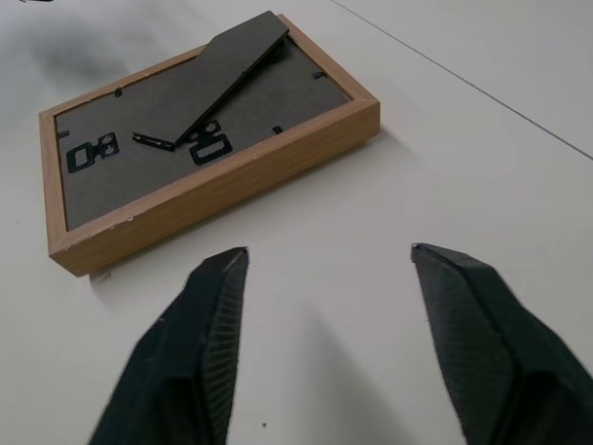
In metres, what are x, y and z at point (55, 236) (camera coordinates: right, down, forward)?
(-0.103, 0.006, 0.163)

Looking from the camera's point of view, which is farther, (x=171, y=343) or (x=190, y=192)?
(x=190, y=192)

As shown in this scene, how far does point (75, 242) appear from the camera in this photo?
0.159 m

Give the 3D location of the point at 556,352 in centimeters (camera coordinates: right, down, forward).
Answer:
(4.2, 2.1, 6.1)

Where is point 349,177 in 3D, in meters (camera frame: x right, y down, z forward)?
(0.025, -0.022, 0.187)

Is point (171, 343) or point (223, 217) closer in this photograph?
point (171, 343)

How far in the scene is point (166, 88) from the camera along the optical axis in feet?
0.716

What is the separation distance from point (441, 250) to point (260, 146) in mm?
105

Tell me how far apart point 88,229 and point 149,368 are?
0.405ft

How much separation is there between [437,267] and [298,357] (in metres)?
0.071

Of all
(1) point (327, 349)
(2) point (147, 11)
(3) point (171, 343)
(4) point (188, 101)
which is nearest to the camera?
(3) point (171, 343)

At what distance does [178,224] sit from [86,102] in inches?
4.33

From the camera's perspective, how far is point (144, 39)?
0.986 ft

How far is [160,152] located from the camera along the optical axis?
7.36 inches

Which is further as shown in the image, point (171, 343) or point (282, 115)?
point (282, 115)

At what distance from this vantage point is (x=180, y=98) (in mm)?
208

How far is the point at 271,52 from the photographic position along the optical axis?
0.733 ft

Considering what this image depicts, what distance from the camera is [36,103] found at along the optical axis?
10.65 inches

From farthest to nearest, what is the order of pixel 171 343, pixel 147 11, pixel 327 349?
pixel 147 11 → pixel 327 349 → pixel 171 343

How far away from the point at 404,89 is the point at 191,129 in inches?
4.77

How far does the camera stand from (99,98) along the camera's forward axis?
0.740 ft

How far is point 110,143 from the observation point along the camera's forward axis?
0.198m

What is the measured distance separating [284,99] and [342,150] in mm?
39
